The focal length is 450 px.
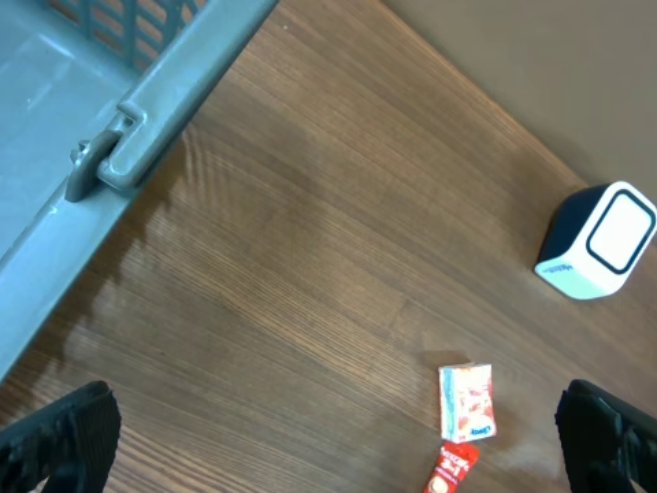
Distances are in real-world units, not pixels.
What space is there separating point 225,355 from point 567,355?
404 mm

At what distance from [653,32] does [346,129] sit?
296 millimetres

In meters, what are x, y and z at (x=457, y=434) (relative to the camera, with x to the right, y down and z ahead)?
(0.127, 0.185, 0.430)

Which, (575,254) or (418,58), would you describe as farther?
(418,58)

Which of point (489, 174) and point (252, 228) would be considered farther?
point (489, 174)

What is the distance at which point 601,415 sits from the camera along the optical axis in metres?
0.078

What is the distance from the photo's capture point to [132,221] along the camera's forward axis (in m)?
0.380

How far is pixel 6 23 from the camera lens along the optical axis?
368 millimetres

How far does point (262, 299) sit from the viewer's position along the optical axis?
408 mm

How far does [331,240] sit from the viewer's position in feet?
1.446

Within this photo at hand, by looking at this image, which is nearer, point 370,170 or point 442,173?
point 370,170

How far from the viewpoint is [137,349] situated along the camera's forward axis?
1.203 ft

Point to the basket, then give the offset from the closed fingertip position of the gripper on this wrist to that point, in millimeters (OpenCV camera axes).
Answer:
(173,107), offset (-72, -97, 107)

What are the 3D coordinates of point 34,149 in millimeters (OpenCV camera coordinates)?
(-236, -78, 362)

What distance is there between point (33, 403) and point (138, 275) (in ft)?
0.390

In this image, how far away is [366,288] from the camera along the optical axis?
44.6cm

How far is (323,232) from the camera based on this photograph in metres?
0.439

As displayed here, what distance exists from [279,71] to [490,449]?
0.453m
